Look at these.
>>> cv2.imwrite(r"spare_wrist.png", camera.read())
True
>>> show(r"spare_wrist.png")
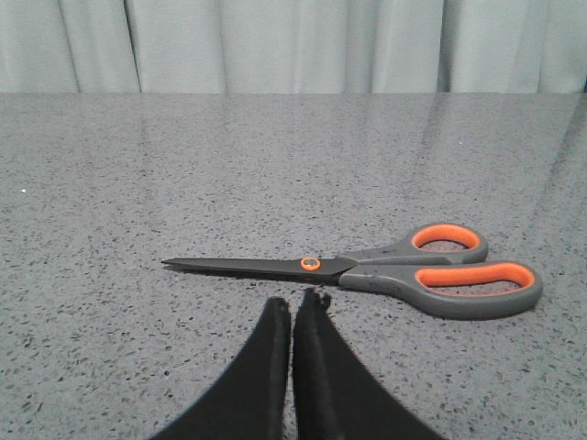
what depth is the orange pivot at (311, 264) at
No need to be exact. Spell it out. two hundred forty-five millimetres
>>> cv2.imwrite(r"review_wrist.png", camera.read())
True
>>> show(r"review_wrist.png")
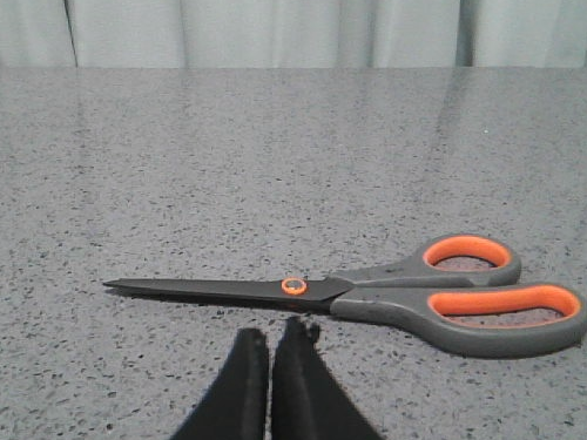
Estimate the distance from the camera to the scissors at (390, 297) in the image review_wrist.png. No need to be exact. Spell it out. two hundred forty-one millimetres
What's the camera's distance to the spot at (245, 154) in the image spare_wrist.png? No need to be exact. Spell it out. four hundred six millimetres
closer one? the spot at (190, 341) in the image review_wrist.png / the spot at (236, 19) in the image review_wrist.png the spot at (190, 341) in the image review_wrist.png
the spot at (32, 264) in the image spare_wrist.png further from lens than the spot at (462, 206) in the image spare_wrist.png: no
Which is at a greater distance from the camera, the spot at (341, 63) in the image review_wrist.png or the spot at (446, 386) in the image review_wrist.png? the spot at (341, 63) in the image review_wrist.png
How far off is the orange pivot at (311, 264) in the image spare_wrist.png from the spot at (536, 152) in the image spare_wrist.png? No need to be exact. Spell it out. three hundred three millimetres
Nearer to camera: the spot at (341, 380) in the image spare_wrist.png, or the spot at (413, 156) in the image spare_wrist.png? the spot at (341, 380) in the image spare_wrist.png
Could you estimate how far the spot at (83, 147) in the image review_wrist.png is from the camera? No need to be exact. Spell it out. three hundred eighty-nine millimetres
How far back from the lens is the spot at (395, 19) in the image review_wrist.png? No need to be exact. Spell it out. five hundred ninety-two millimetres
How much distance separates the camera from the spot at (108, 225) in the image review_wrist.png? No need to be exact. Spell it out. three hundred millimetres
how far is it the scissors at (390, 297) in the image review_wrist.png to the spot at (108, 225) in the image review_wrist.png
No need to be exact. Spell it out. one hundred fifty-two millimetres
